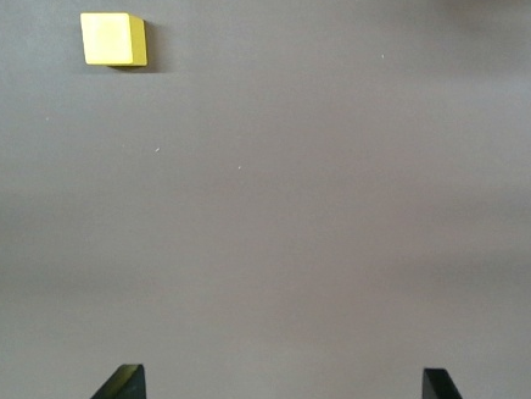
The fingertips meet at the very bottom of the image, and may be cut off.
Looking at this wrist-camera photo, should the end effector go up or down to be pointed right at the yellow block at (115, 35)?
up
Operator question: is the yellow block at (115, 35) to the gripper's left in this view?
yes
82 cm forward along the gripper axis — would that still leave it short of the yellow block at (115, 35)?
no
